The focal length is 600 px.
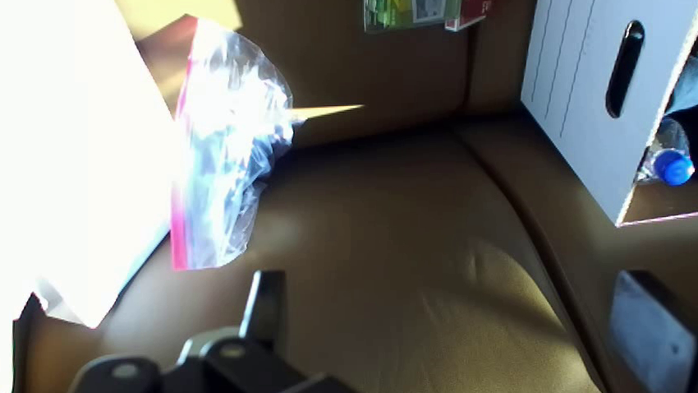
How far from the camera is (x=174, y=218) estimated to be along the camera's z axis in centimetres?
61.5

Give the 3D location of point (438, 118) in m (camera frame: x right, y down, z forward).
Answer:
(0.128, -0.110, 0.869)

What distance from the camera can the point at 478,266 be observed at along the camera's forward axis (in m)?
0.679

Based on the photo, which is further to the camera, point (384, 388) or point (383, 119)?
point (383, 119)

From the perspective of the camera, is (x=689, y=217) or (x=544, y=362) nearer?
(x=544, y=362)

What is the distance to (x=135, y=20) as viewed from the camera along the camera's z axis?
632 mm

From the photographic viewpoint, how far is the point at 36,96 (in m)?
0.532

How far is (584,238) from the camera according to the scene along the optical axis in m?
0.722

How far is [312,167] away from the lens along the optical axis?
32.61 inches

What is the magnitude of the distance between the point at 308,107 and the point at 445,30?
0.634 ft

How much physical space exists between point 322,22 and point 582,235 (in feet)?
1.296

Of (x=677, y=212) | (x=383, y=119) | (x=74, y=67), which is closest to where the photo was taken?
(x=74, y=67)

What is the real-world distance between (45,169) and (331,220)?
319 mm

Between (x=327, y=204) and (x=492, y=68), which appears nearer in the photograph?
(x=327, y=204)

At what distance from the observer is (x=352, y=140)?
34.14 inches

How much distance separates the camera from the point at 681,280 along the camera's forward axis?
0.672m

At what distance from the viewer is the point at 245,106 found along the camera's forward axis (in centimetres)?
68.9

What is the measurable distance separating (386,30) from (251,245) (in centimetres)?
29.7

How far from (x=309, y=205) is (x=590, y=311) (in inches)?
13.71

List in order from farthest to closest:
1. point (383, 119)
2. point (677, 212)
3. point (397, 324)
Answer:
point (383, 119) → point (677, 212) → point (397, 324)

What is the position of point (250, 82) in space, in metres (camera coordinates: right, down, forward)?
(-0.112, -0.127, 0.686)

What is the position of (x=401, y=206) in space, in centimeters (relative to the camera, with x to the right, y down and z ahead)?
(6.4, 1.3, 74.8)

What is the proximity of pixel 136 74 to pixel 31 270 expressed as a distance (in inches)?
8.87
